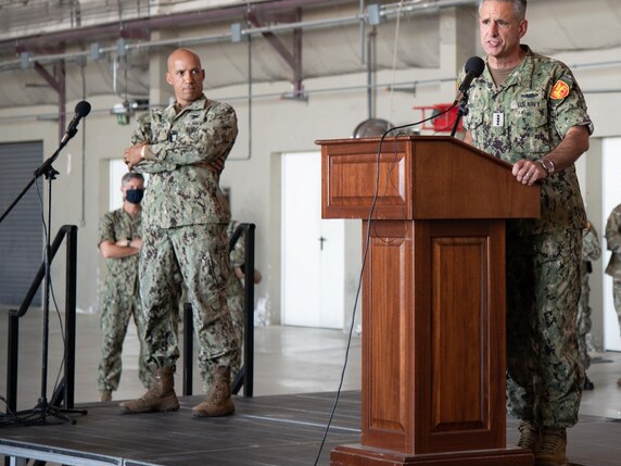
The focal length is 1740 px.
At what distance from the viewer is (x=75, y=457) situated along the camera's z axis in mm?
6583

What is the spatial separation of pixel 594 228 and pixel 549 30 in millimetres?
2458

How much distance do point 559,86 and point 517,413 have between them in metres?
1.10

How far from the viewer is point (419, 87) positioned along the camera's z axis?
2018 cm

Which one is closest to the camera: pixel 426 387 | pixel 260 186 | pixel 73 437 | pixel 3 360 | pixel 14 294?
pixel 426 387

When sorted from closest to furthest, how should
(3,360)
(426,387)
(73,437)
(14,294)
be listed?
(426,387)
(73,437)
(3,360)
(14,294)

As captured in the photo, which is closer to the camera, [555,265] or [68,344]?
[555,265]

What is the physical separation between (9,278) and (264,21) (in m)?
9.11

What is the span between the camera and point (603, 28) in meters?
17.4

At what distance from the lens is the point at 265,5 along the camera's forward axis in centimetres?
2127

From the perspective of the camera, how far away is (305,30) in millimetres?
21929

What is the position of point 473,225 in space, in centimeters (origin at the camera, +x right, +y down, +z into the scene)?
(50, -2, 531)

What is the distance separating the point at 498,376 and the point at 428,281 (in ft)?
1.43

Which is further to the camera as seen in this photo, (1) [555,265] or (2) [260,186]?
(2) [260,186]

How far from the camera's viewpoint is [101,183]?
1045 inches

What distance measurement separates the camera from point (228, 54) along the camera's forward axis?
23437 millimetres

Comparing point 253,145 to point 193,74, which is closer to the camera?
point 193,74

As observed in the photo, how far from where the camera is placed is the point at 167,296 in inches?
313

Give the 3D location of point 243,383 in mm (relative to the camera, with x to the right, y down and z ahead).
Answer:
(-367, 829, 9582)

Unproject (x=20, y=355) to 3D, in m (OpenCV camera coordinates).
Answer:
(-3.14, 1.33, 18.85)

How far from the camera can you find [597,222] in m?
18.0

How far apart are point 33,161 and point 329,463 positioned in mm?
23155

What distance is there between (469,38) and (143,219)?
11.7 metres
